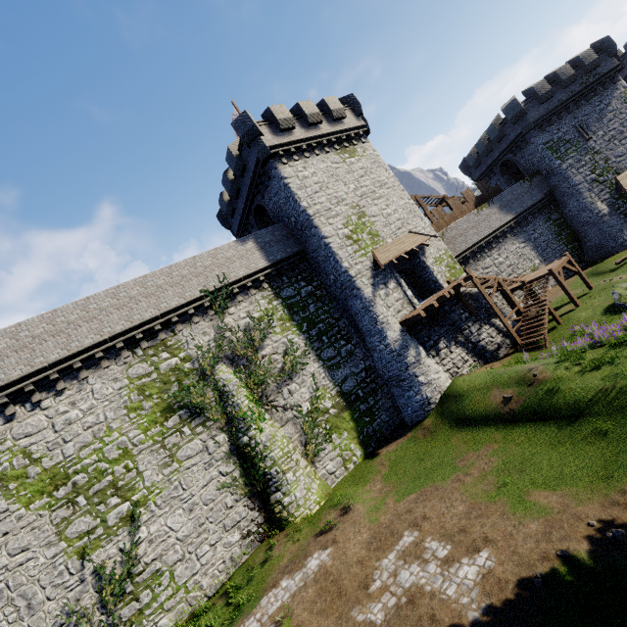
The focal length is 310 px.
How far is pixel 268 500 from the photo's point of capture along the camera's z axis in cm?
1655

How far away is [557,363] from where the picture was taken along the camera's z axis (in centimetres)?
1438

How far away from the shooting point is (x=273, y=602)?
11719 mm

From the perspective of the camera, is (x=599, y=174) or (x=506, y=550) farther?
(x=599, y=174)

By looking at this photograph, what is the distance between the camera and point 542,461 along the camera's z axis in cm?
1148

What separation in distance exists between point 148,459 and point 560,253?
37.4 meters

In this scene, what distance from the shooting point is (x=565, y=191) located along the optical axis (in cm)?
2956

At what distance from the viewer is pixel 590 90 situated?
29.5 meters

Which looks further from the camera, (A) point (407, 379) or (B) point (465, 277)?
(B) point (465, 277)

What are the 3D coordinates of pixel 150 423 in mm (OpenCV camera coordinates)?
(-8382, 5663, 16109)

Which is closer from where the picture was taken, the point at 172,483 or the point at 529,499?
the point at 529,499

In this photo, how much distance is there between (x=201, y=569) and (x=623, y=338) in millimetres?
21840

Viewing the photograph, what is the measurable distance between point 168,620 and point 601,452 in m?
18.6

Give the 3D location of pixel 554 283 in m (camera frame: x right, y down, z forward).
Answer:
(22.39, -2.78, 29.19)

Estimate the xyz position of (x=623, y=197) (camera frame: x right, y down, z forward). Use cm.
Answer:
(2837, -1062, 2869)

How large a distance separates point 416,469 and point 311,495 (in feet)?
18.6

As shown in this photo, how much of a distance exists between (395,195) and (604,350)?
16637 millimetres

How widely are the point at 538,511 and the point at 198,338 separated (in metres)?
16.9

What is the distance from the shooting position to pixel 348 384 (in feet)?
68.7

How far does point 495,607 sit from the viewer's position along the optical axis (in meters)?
7.71

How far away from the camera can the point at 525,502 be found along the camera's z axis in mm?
10266

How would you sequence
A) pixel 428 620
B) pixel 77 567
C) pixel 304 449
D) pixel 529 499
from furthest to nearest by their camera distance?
1. pixel 304 449
2. pixel 77 567
3. pixel 529 499
4. pixel 428 620

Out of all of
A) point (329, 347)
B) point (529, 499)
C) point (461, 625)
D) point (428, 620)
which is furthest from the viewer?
point (329, 347)
